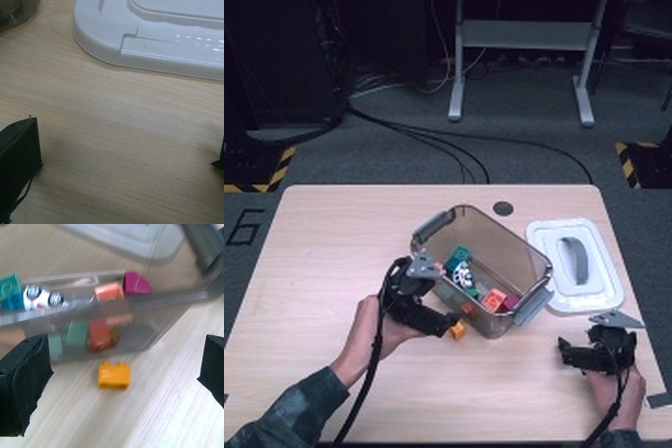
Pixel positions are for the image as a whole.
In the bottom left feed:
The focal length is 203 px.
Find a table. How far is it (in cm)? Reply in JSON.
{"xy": [172, 411], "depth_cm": 21.9}
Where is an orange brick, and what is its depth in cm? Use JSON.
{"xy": [114, 374], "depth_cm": 20.4}
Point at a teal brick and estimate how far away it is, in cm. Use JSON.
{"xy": [7, 286], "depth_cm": 25.3}
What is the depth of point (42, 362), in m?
0.090
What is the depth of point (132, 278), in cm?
25.3
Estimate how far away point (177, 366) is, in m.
0.242
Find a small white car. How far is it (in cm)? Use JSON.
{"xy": [43, 296], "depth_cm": 22.3}
